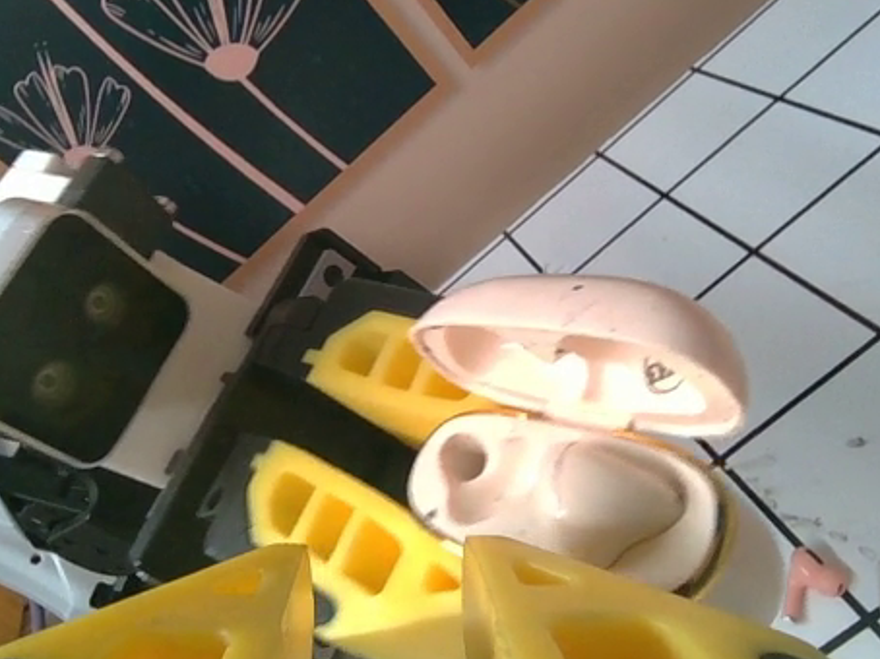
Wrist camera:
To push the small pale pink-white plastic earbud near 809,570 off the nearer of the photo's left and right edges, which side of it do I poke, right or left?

left

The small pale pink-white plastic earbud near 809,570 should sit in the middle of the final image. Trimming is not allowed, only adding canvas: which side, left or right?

right

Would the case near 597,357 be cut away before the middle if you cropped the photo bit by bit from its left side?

no

